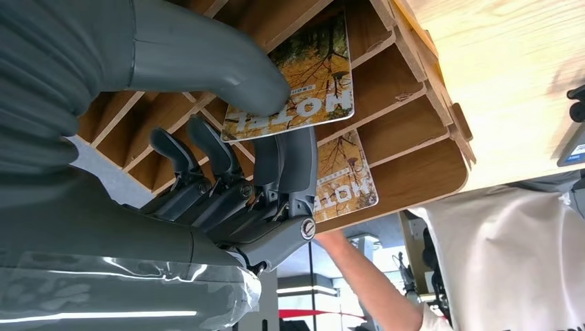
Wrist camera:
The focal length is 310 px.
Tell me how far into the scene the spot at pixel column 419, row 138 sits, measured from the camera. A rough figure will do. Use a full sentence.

Measured from the camera, the spot at pixel column 419, row 138 is 160 mm away.

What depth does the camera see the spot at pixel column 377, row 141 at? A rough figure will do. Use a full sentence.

From the viewpoint of this photo, the spot at pixel column 377, row 141 is 178 mm away.

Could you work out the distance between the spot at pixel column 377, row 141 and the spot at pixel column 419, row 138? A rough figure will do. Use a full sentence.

The direct distance between the spot at pixel column 377, row 141 and the spot at pixel column 419, row 138 works out to 25 mm.

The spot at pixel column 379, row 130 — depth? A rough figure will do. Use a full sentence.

Along the camera's viewing axis, the spot at pixel column 379, row 130 is 180 mm out.

